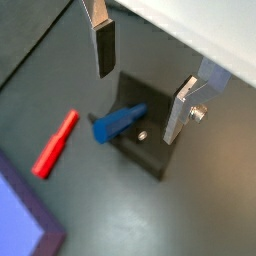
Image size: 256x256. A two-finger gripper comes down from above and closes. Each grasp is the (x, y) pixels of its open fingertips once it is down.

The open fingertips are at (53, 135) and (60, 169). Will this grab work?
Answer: Yes

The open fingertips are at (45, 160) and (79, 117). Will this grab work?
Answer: No

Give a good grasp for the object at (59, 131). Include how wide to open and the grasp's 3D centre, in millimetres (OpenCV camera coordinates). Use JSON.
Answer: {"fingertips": [[46, 138], [74, 151]], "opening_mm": 66, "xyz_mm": [-116, 21, 278]}

